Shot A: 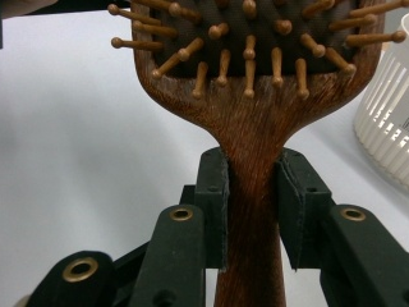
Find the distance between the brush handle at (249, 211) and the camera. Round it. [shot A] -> about 9 cm
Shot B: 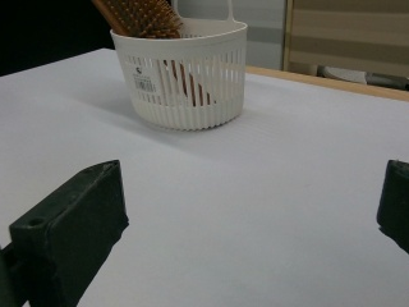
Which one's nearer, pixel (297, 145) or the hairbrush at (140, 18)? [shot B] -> pixel (297, 145)
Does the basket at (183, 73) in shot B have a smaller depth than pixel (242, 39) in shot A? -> no
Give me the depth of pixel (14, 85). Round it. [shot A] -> about 28 cm
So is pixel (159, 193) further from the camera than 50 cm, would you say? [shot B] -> no
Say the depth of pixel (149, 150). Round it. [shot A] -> about 23 cm
